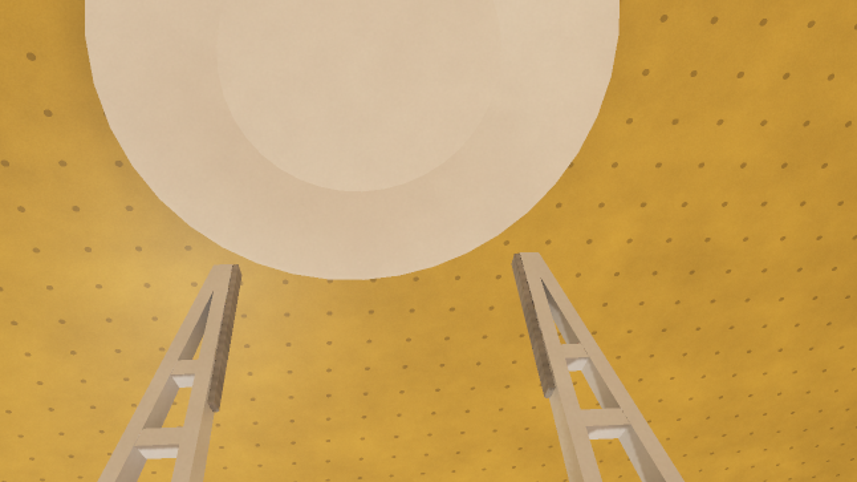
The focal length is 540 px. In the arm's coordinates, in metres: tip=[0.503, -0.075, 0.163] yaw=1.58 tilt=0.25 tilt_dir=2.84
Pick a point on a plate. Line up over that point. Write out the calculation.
Plate: pixel (352, 69)
Where the gripper would land: (344, 65)
Gap right in the image ≈ 0.003 m
Gap up in the image ≈ -0.002 m
Image right, in the arm's axes = (cos(yaw), sin(yaw)) = (cos(1.58), sin(1.58)) = (-0.009, 1.000)
Image up, in the arm's axes = (-sin(yaw), cos(yaw)) = (-1.000, -0.009)
Move = gap right * image right + gap up * image up = 0.003 * (-0.009, 1.000) + (-0.002) * (-1.000, -0.009) = (0.002, 0.003) m
Goal = tip + move = (0.503, -0.075) + (0.002, 0.003) = (0.505, -0.072) m
Distance to move = sqrt(0.002^2 + 0.003^2) = 0.004 m
Lined up before the move (within 0.02 m)? 0.004 < 0.02, so yes
